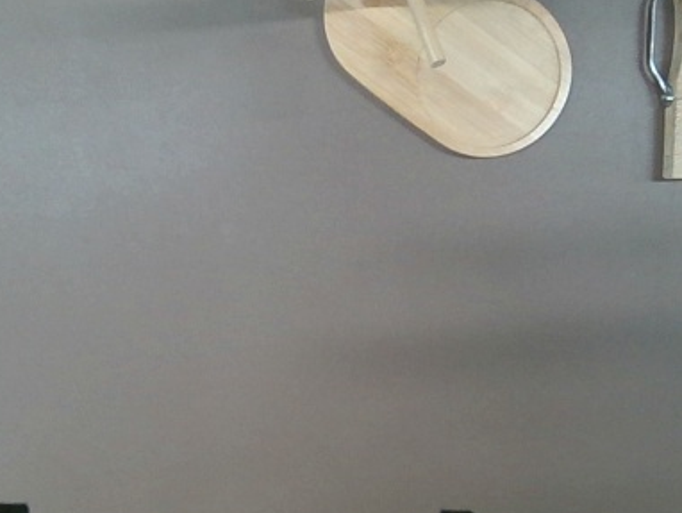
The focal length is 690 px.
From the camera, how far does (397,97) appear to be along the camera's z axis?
0.59m

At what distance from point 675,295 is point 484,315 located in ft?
0.55

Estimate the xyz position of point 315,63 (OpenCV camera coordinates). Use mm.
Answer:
(-23, -163, 593)

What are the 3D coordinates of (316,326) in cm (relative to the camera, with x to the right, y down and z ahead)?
(-2.2, 6.2, 61.6)

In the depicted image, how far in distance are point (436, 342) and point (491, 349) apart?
50 mm

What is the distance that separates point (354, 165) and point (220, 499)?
328mm

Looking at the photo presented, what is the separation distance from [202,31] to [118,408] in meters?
0.34

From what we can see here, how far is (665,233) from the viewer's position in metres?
0.63

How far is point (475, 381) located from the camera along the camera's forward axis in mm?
631

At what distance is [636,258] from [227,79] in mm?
387

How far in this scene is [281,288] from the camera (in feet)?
2.00

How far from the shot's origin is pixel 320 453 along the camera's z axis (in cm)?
62.9

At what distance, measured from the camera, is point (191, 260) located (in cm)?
60.2

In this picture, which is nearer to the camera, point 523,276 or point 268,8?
point 268,8

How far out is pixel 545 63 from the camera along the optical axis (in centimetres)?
60.0

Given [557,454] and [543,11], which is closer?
[543,11]

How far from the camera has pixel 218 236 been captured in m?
0.60

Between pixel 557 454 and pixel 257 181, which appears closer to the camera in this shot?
pixel 257 181

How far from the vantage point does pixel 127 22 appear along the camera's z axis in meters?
0.58

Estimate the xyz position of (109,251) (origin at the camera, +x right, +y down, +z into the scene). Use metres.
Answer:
(-0.204, -0.005, 0.596)

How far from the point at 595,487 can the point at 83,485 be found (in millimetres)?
475
